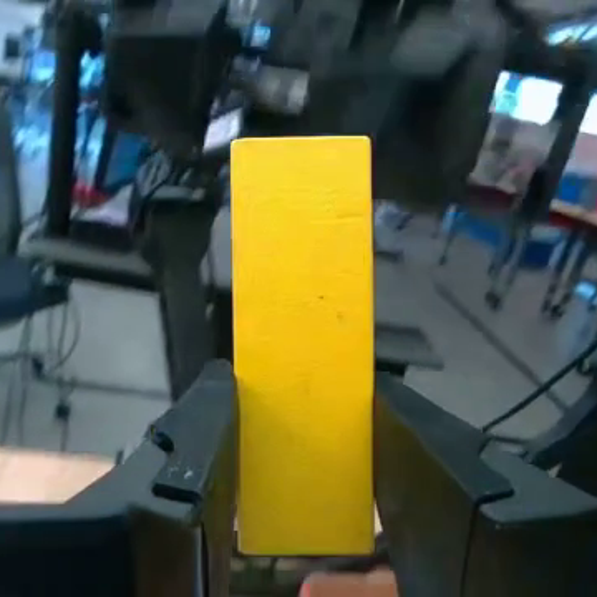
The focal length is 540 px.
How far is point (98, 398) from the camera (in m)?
2.310
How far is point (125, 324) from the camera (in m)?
3.036
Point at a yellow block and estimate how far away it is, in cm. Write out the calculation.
Pixel: (302, 276)
Edges: (301, 138), (301, 554)
Size in the image = 554 - 138 = 416 px
Real size: about 7.2 cm
Distance from the camera = focal length * real size / size in the image = 540 * 7.2 / 416 = 9.3 cm
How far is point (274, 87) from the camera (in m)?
0.204
